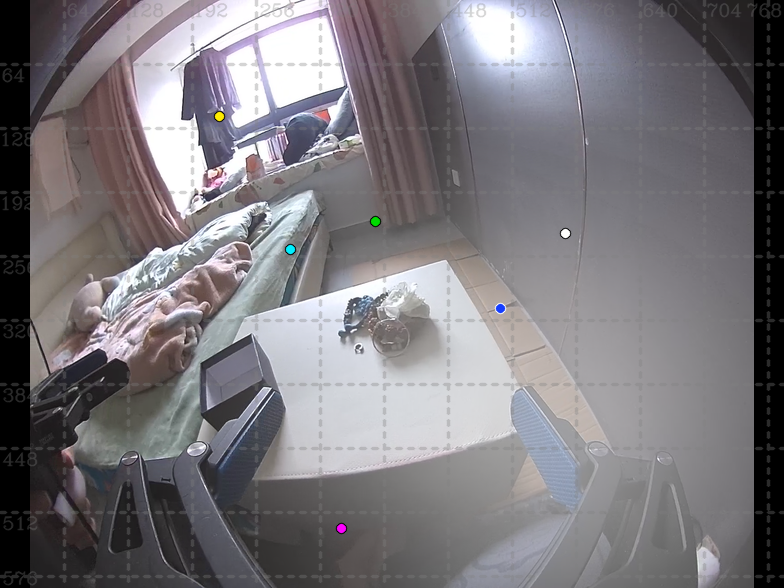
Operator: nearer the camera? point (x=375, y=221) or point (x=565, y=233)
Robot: point (x=565, y=233)
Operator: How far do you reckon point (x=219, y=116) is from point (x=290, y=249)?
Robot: about 183.3 centimeters
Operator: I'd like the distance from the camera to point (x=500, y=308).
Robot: about 103.2 centimeters
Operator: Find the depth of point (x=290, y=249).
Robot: about 99.3 centimeters
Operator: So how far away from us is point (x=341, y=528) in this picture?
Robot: about 43.3 centimeters
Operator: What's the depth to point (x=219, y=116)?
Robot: about 154.0 centimeters
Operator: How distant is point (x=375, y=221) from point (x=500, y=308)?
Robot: about 123.2 centimeters
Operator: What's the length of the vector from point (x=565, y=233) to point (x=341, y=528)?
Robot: about 85.8 centimeters
